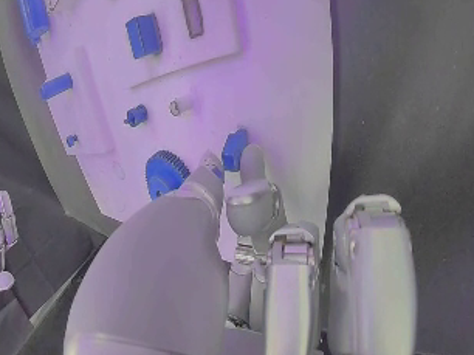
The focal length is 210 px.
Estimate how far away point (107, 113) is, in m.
0.21
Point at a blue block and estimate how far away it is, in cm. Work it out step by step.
Position in the image: (143, 31)
Edge pixels: (139, 16), (148, 55)
Size in the image = sqrt((148 - 139)^2 + (55 - 16)^2) = 40 px
Real size: about 2.3 cm
Depth = focal length * real size / size in the image = 210 * 2.3 / 40 = 12.1 cm
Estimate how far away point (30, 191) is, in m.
0.86
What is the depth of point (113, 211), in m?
0.34
